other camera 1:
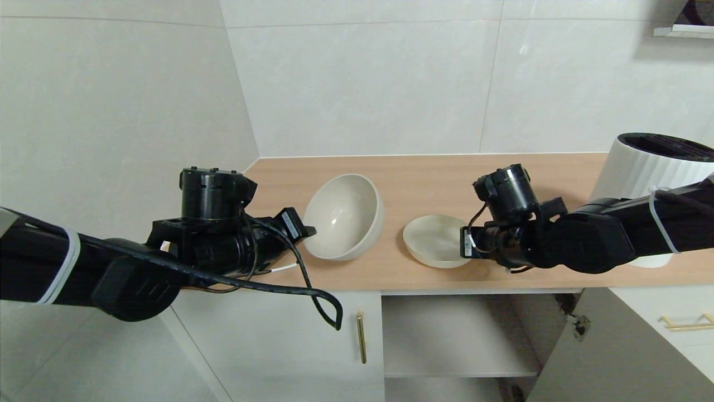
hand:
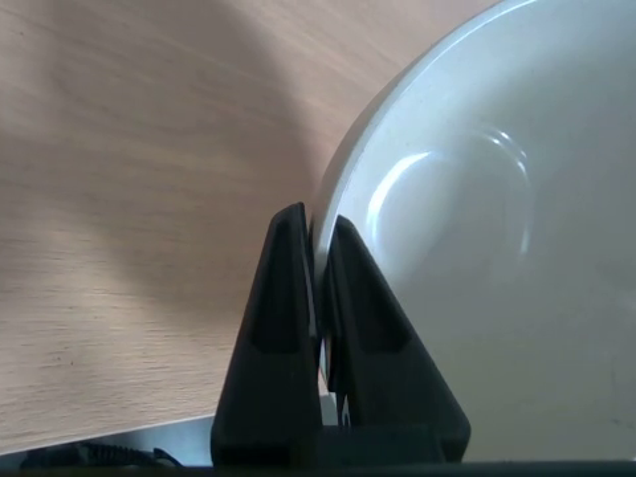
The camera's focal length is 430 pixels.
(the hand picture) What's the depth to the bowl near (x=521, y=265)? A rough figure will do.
17 cm
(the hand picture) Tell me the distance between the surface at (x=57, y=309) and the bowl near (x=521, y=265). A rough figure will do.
16 cm
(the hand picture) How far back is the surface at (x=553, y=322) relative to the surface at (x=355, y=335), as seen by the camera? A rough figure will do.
8 cm
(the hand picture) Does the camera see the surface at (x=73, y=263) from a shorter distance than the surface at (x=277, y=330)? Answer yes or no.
no
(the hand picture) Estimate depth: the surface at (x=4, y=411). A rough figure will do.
11 cm
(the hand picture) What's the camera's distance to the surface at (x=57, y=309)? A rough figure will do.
13 cm
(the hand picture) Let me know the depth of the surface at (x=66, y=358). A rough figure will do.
13 cm
